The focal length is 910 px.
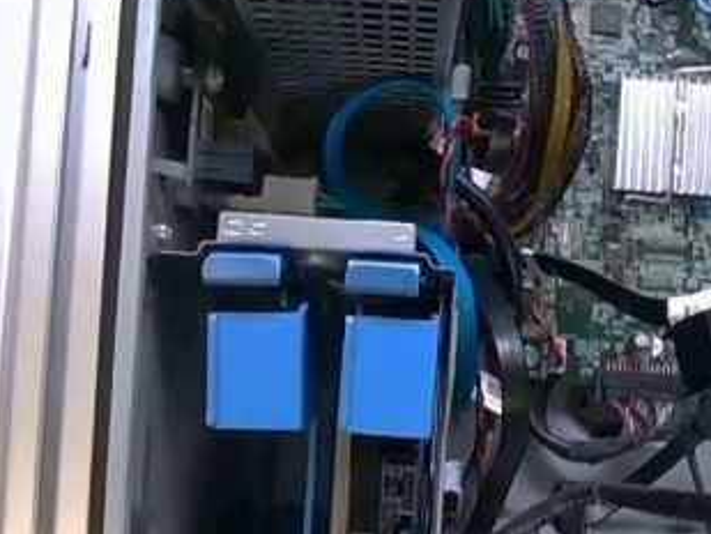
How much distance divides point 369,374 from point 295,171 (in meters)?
0.101

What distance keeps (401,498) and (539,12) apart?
146mm

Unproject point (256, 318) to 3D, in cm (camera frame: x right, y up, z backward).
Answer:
(-2.2, -1.2, -20.2)

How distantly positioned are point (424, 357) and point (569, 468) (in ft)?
0.520

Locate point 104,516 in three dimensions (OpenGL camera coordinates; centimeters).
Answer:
(-5.3, -5.3, -18.8)

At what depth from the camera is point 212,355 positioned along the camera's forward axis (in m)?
0.200

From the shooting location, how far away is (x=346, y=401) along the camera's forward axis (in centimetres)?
19.9

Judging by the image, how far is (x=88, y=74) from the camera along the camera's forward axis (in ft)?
1.234

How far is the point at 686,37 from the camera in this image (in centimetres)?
34.1

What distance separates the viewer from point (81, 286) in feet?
1.198

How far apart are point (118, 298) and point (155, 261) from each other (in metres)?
0.016

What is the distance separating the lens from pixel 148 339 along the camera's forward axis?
203mm

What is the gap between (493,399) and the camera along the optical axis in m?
0.235

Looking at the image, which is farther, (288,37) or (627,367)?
(627,367)

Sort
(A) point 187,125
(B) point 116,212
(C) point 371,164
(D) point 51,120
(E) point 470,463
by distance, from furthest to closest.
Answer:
(D) point 51,120, (C) point 371,164, (E) point 470,463, (A) point 187,125, (B) point 116,212

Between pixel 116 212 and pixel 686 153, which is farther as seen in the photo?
pixel 686 153

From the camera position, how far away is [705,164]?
1.084 ft

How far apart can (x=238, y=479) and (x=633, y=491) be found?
0.142 metres

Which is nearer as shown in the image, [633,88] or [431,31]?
[431,31]

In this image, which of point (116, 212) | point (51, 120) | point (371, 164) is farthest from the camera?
point (51, 120)

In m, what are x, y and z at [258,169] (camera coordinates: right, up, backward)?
(-0.024, 0.024, -0.232)

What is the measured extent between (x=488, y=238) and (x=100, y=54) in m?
0.195

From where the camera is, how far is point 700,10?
0.333 meters
